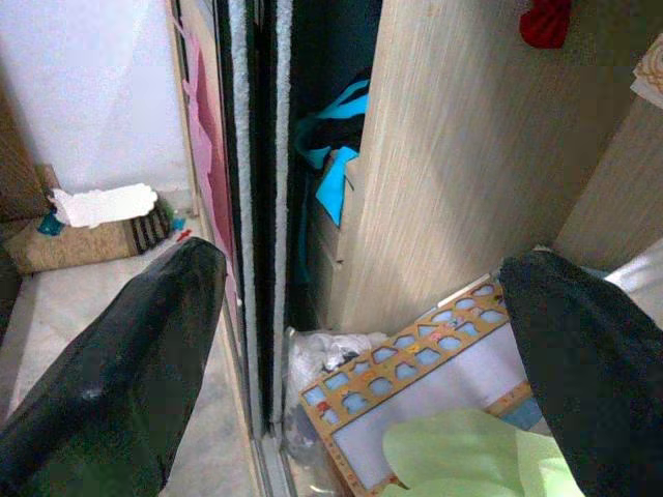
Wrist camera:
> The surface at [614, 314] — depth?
approximately 6.8 centimetres
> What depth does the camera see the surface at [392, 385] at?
approximately 52.2 centimetres
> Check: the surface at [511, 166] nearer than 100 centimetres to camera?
yes
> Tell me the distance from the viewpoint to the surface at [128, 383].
approximately 5.7 centimetres
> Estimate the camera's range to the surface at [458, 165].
approximately 48.6 centimetres
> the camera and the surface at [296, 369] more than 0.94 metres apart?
no
